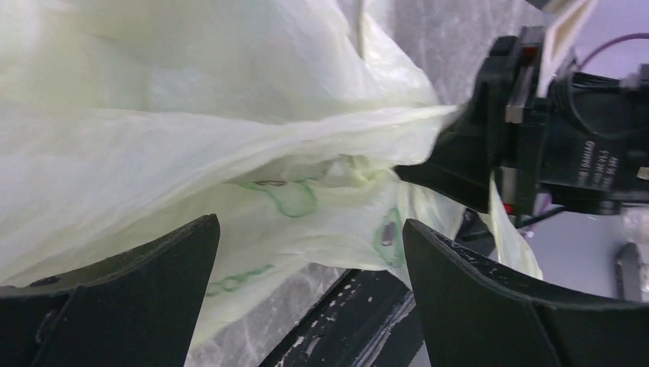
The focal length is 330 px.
Question: Tell me the distance from the camera to the point at (46, 28).
Answer: 18.1 cm

Question: Say the depth of the point at (295, 343).
Answer: 26.1 cm

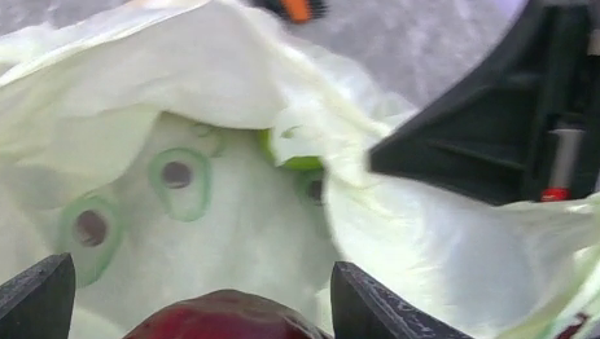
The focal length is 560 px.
Question: Tell me the distance from the camera to the point at (319, 146).
Answer: 30.6 cm

Question: Say the depth of the point at (166, 199).
Answer: 38.8 cm

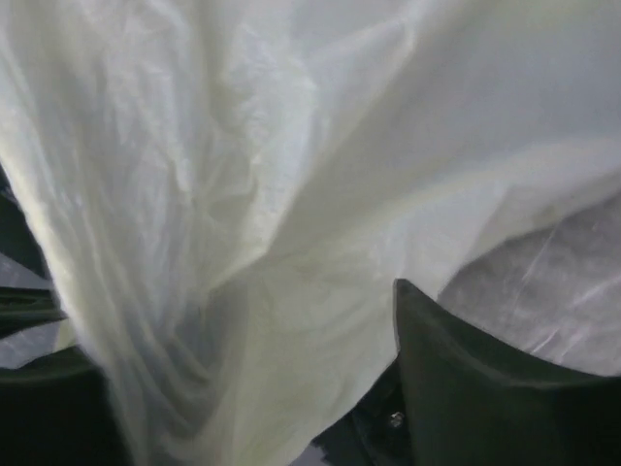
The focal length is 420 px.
Question: Tell me the distance from the camera to the point at (413, 254).
Answer: 26.1 cm

Question: Say the depth of the point at (319, 43).
Answer: 24.0 cm

